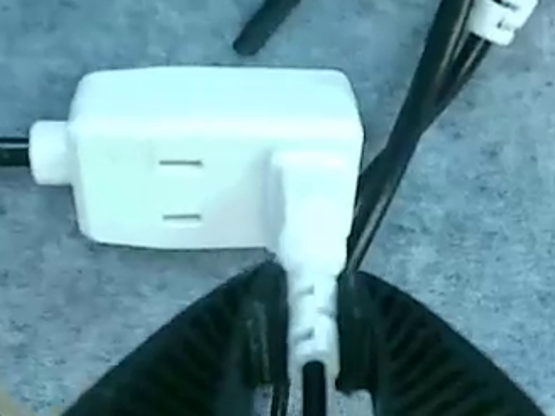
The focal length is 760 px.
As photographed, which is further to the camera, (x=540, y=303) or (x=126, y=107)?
(x=540, y=303)

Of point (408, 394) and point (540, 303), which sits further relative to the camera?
point (540, 303)

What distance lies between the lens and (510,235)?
0.523 ft

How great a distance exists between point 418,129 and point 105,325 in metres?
0.077

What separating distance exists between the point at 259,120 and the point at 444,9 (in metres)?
0.034

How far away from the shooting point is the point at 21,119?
0.129m

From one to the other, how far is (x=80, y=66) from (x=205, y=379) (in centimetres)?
5.4

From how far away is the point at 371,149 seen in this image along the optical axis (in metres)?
0.140

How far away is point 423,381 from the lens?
0.325 feet

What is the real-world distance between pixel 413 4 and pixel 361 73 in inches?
0.60

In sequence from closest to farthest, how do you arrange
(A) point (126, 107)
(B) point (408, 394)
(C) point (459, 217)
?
(B) point (408, 394) < (A) point (126, 107) < (C) point (459, 217)

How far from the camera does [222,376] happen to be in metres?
0.101

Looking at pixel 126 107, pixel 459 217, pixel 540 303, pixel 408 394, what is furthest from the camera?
pixel 540 303

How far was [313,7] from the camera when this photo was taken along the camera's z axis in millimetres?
120

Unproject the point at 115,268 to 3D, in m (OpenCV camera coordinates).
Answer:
(-0.031, 0.011, 0.153)

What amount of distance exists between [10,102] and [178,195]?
30 millimetres

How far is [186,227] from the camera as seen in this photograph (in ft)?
0.433

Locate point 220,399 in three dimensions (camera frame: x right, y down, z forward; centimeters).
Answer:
(-0.7, 2.4, 9.8)

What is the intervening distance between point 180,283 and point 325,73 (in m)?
0.055

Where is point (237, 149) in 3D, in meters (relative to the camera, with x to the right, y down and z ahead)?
(-0.006, -0.009, 0.123)

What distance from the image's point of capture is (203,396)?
3.86 inches

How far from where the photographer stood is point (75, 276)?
15.3 centimetres

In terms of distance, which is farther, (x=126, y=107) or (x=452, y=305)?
(x=452, y=305)
